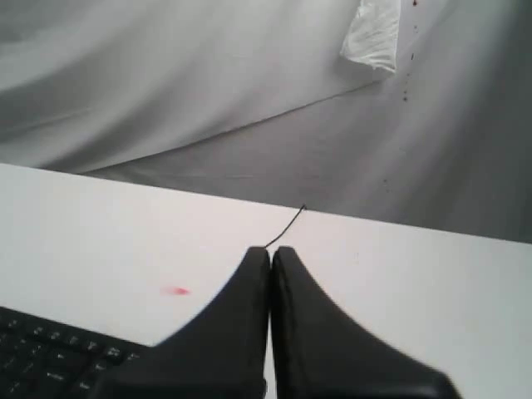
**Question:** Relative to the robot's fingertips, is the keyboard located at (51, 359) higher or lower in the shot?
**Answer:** Lower

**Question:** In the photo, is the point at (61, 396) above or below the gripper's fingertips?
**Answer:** Below

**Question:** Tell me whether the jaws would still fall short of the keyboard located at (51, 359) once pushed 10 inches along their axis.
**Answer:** No

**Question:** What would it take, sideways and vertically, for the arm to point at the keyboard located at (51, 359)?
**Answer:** Left 6.8 inches, then down 6.9 inches

